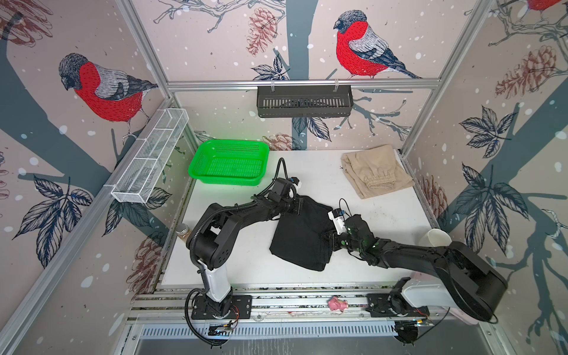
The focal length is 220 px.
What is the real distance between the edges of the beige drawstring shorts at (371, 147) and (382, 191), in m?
0.278
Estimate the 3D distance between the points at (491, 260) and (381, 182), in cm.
47.0
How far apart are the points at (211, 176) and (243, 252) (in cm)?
45.5
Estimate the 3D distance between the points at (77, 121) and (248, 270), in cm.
71.6
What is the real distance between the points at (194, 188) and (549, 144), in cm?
126.4
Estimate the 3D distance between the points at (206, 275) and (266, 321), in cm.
32.3
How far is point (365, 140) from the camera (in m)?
1.222
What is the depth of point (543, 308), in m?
0.576
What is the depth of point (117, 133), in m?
0.710
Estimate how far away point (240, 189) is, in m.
1.081
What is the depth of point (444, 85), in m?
0.928
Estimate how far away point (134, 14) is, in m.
0.736
